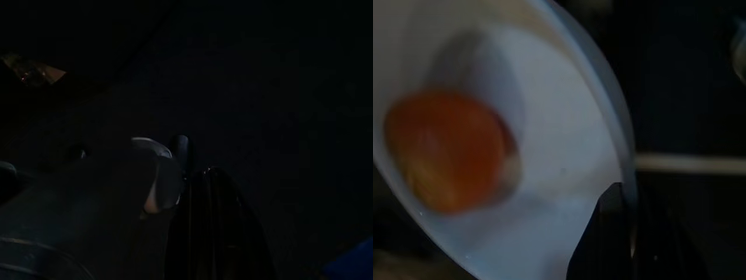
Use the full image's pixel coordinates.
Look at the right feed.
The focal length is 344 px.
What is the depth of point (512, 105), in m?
0.145
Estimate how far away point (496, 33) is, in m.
0.132
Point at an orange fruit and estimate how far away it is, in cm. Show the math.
Position in the image: (445, 150)
Endpoints: (402, 174), (500, 120)
Apparent size = √((500 - 402)² + (174 - 120)²) = 112 px
Actual size ≈ 4.7 cm
Depth = focal length × actual size / apparent size = 344 × 4.7 / 112 = 14.4 cm
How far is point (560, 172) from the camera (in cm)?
14.7
